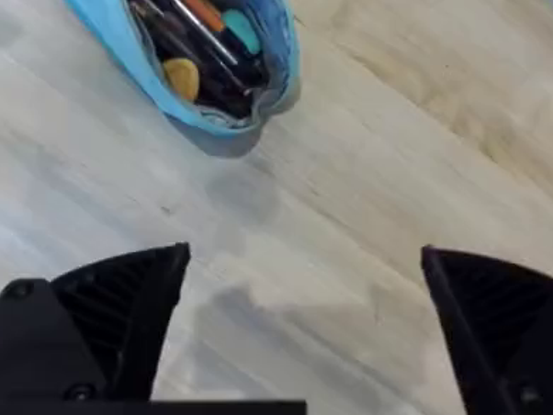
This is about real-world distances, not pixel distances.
How far does pixel (526, 20) sit from pixel (156, 387)?
=> Roughly 48.1 centimeters.
Estimate how far from the lens pixel (412, 340) is.
=> Roughly 44.6 centimeters.
Please report the distance between the lens and pixel (352, 26).
=> 48.2 centimeters or so.
Find the depth of pixel (232, 293).
=> It's about 44.2 centimeters away.
Need depth of pixel (156, 387) from the camera.
=> Depth: 42.9 centimeters.
Find the depth of pixel (526, 20).
=> About 49.6 centimeters.
Guess how far pixel (538, 177) is from the lens.
=> Roughly 47.5 centimeters.
